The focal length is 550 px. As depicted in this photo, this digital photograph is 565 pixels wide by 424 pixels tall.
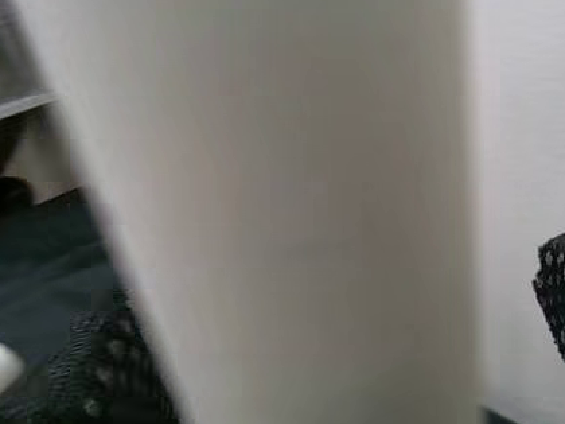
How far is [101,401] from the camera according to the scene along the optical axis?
66mm

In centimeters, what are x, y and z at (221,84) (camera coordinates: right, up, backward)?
(-0.5, 1.0, -4.2)

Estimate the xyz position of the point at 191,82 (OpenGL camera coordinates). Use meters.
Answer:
(-0.007, 0.010, -0.042)

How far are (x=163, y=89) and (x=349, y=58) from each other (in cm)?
1.5

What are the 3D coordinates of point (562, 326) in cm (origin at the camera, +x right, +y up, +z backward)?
(4.6, -1.9, -8.5)

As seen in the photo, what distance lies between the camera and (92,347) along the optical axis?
0.069 m

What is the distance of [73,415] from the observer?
6.2 cm

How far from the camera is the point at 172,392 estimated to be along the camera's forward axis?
75 millimetres

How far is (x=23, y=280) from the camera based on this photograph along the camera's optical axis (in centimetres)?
48.5

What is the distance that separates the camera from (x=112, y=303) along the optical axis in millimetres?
77

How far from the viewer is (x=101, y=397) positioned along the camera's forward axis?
6.6 cm

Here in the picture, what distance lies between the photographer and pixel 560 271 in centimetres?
8.7

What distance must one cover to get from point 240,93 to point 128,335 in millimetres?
43

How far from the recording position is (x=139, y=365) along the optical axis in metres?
0.073
